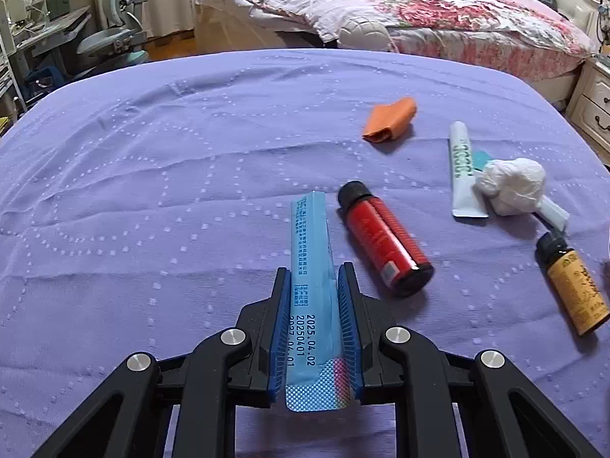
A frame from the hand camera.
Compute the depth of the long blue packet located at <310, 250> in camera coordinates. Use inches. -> 5 in
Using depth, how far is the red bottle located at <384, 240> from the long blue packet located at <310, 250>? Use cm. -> 4 cm
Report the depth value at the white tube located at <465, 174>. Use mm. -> 199 mm
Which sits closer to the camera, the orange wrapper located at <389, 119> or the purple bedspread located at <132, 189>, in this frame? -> The purple bedspread
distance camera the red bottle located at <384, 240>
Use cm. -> 15 cm
